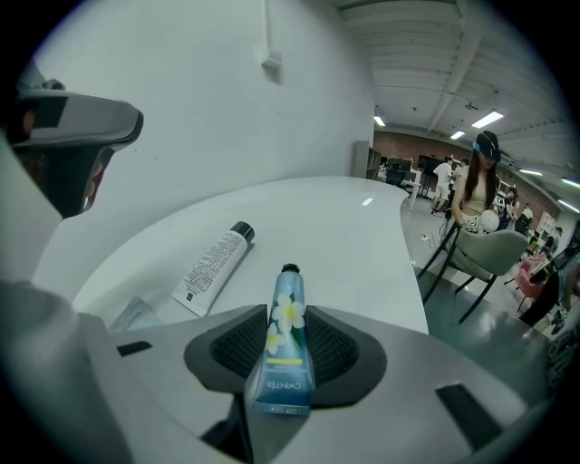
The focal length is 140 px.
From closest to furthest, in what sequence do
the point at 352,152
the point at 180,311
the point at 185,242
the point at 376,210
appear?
1. the point at 180,311
2. the point at 185,242
3. the point at 376,210
4. the point at 352,152

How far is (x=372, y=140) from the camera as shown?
1493 millimetres

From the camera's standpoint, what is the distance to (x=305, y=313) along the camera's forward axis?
102 mm

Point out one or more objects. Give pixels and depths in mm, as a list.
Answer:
- blue flower-print tube (285, 349): 79 mm
- black cap (243, 230): 177 mm

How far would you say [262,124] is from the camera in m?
0.47

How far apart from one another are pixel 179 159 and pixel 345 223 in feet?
1.63

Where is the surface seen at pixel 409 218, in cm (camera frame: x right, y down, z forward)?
(267.1, -43.4, 243.0)

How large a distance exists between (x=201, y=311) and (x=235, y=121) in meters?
0.58

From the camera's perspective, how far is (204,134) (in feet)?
1.13

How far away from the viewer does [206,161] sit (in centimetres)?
38.7

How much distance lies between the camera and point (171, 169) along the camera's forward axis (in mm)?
317

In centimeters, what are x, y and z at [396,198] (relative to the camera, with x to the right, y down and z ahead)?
(39.3, -14.7, 41.0)

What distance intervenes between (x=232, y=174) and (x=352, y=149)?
1225mm

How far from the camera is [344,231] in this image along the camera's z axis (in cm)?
22.5

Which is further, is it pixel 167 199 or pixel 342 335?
pixel 167 199

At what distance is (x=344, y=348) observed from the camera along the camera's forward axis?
56 mm

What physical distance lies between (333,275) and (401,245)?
0.472 feet

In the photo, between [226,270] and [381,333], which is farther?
[226,270]
